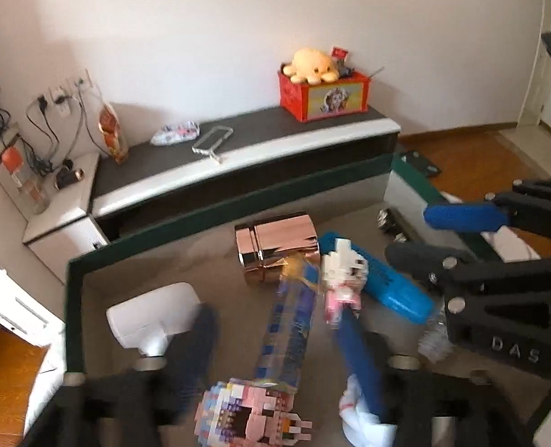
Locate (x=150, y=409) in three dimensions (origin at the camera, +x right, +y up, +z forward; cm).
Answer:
(-3.1, -4.6, 5.3)

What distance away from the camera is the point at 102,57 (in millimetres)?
719

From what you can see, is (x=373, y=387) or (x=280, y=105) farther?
(x=280, y=105)

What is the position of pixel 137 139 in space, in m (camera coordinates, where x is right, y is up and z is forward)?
(-0.558, 0.347, 0.998)

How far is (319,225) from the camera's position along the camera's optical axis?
0.24 metres

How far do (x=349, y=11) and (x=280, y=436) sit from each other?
4.444 feet

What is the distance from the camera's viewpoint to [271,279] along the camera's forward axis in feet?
0.63

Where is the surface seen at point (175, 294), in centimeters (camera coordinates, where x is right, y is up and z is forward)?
(-5.7, -4.0, 15.0)

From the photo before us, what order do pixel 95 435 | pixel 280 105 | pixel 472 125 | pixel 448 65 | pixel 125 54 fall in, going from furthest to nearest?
1. pixel 472 125
2. pixel 448 65
3. pixel 280 105
4. pixel 125 54
5. pixel 95 435

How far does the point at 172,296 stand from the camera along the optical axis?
147mm

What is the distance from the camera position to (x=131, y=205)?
2.554 ft

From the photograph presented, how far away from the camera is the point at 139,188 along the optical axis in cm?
80.6

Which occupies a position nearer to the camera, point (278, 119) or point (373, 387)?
point (373, 387)

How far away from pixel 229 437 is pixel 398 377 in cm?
10.1

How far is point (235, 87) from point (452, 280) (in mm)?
1118

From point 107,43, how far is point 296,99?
0.75m

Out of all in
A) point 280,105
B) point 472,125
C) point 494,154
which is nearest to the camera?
point 280,105

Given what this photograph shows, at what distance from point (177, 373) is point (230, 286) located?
0.442 feet

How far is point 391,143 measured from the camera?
105.1cm

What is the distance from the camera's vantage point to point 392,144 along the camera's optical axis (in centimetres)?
106.0

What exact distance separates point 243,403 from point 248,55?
1121 mm

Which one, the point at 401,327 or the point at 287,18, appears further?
the point at 287,18

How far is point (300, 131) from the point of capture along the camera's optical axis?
97.3 centimetres
